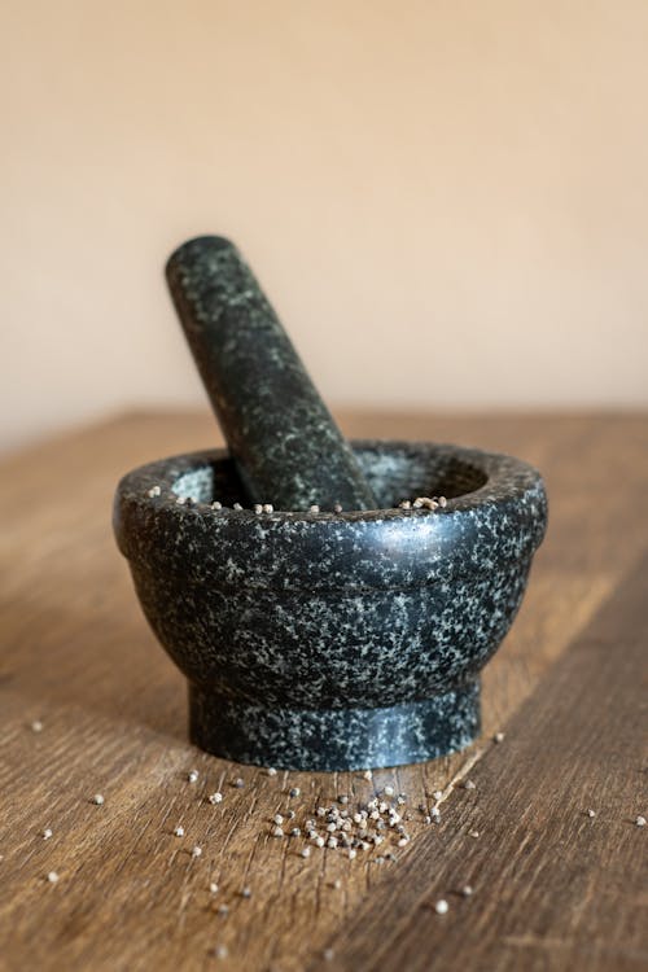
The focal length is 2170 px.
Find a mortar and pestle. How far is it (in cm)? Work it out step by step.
Location: (316, 556)
Edges: (169, 261), (429, 758)
Size in the image = √((429 - 169)² + (758 - 261)²) = 561 px
Physical size ≈ 17.6 cm
Distance from the camera = focal length · physical size / size in the image = 2170 · 17.6 / 561 = 68.1 cm
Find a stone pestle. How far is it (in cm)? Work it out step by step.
Location: (259, 386)
Edges: (184, 244), (327, 508)
Size in the image = √((327 - 184)² + (508 - 244)²) = 300 px
Physical size ≈ 10.2 cm
Distance from the camera = focal length · physical size / size in the image = 2170 · 10.2 / 300 = 73.8 cm
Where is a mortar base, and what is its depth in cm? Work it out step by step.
Location: (335, 731)
Edges: (189, 734), (477, 729)
Size in the image = √((477 - 189)² + (734 - 729)²) = 288 px
Physical size ≈ 9.2 cm
Distance from the camera = focal length · physical size / size in the image = 2170 · 9.2 / 288 = 69.3 cm
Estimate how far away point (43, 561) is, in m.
0.934
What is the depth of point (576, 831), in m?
0.647
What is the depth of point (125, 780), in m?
0.688
